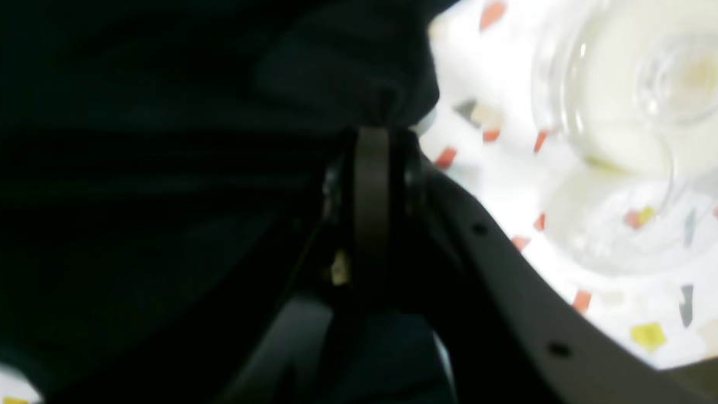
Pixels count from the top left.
**How far from the camera would you say the surface at (606, 308) is?**
Maybe 6.0 inches.

**How far is it from the surface at (512, 45) over to the surface at (705, 140)?**
Just about 3.0 inches.

**How far from the camera would you say the surface at (512, 45) is?**
About 5.1 inches.

**Which sits closer to the camera, the surface at (639, 292) or the surface at (264, 39), in this frame?**
Looks like the surface at (264, 39).

**depth of the surface at (611, 37)**
I'd say 5.1 inches.

**Give the depth of the surface at (673, 55) relative to the camera.**
It's 5.1 inches away.

**depth from camera for the surface at (705, 140)**
The camera is 5.4 inches from the surface at (705, 140).

